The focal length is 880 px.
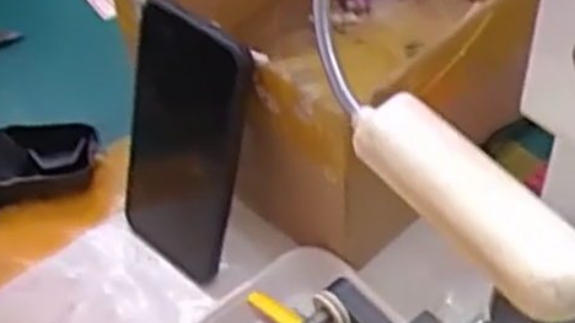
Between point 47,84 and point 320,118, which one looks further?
point 47,84

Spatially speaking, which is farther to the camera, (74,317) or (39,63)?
(39,63)

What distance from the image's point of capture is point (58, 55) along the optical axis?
672mm

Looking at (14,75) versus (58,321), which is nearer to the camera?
(58,321)

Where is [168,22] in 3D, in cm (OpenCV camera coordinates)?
(-6.2, -7.3, 46.4)

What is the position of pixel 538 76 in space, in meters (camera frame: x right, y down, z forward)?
(0.096, -0.032, 0.331)

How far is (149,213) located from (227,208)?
5.3cm

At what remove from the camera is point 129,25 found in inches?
20.36

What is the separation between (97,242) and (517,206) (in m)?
0.37

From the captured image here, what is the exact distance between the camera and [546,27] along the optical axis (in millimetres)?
311

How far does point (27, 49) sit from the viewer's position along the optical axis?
67.2 centimetres

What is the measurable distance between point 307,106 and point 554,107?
13.6 centimetres

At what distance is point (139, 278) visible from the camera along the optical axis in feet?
1.78

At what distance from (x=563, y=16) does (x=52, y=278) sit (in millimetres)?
360

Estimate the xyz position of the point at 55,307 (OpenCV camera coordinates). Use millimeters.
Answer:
(-137, 87, 530)

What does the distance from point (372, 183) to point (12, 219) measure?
0.24m

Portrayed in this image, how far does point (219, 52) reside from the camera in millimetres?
444

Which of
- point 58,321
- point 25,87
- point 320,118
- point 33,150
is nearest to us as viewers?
point 320,118

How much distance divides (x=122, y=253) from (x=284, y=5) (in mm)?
218

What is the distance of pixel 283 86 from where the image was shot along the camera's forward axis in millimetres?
437

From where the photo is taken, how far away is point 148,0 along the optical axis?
48.0cm

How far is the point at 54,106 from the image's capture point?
0.63 meters

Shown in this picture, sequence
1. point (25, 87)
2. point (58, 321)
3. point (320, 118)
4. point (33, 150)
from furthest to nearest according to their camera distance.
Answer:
point (25, 87), point (33, 150), point (58, 321), point (320, 118)
